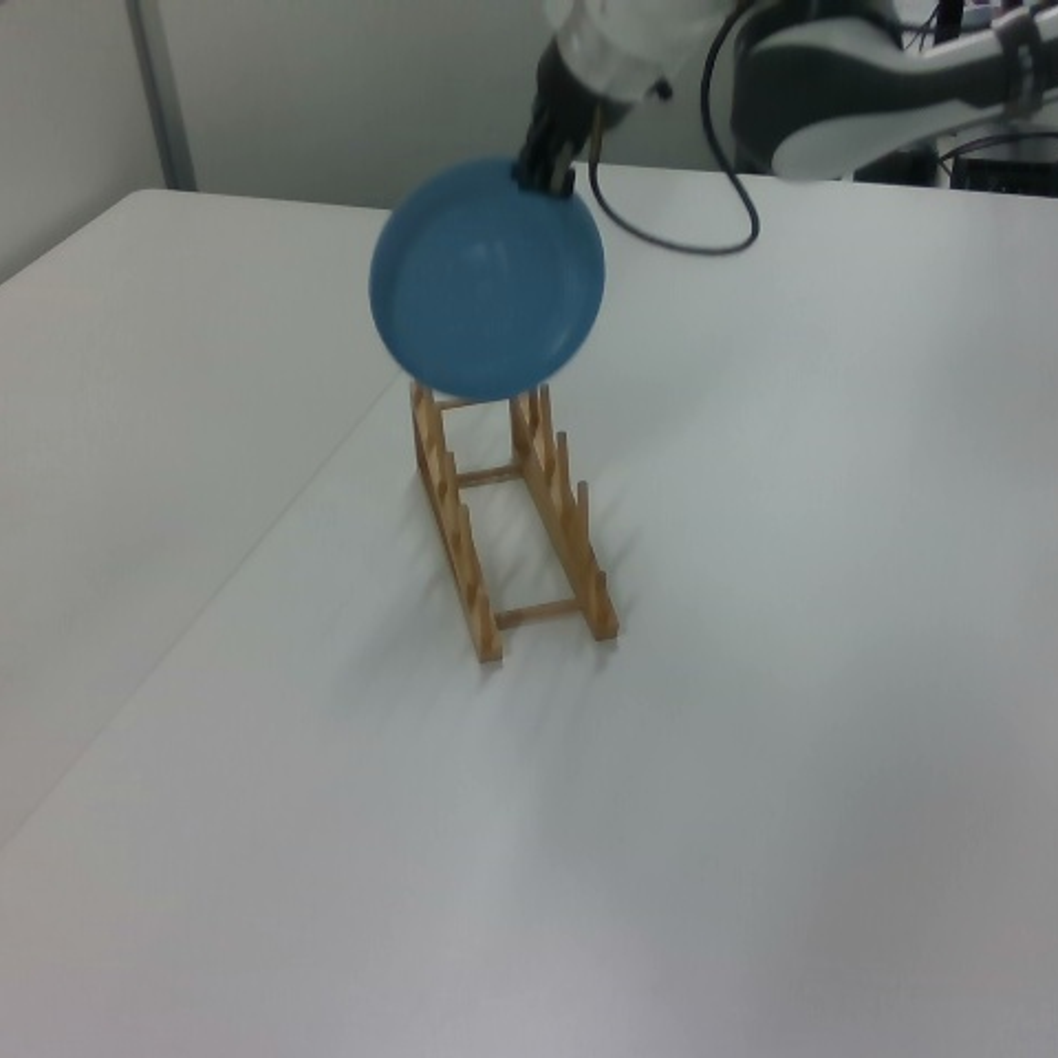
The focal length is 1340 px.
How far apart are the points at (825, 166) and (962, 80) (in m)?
0.087
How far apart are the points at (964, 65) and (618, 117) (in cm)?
24.6
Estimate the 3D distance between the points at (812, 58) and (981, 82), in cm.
9.6
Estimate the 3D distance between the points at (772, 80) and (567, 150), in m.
0.210
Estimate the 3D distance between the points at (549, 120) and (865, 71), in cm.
26.3
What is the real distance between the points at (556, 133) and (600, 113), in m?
0.048
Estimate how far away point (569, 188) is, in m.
0.971
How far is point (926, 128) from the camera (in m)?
0.794
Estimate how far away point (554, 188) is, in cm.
97.0
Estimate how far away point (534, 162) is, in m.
1.017
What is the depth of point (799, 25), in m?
0.780
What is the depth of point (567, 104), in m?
0.919
